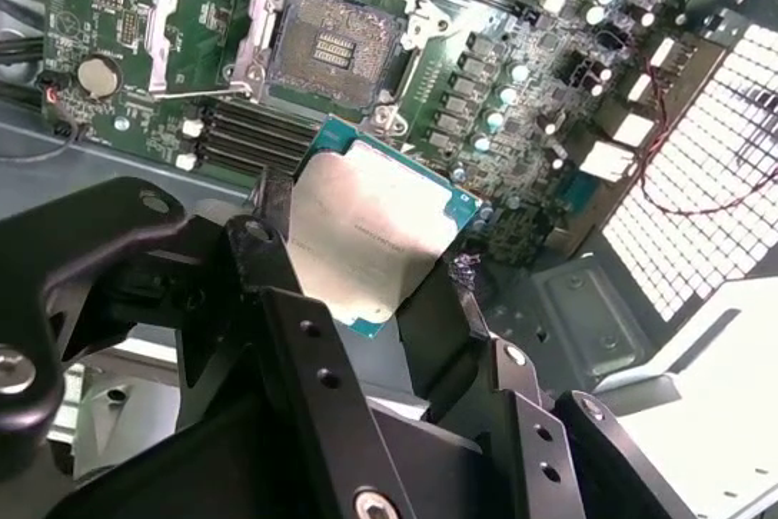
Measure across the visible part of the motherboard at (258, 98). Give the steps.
True size ≈ 30.3 cm
Opposite edges: (47, 98), (639, 98)
Size in pixels = 639 - 47 = 592 px
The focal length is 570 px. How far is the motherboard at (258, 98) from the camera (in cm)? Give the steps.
Depth = focal length · true size / size in pixels = 570 · 30.3 / 592 = 29.2 cm
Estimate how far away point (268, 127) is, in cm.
31.1
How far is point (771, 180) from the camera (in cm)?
21.1
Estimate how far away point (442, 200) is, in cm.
14.1
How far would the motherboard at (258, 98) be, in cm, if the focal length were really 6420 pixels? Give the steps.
Depth = focal length · true size / size in pixels = 6420 · 30.3 / 592 = 328.6 cm
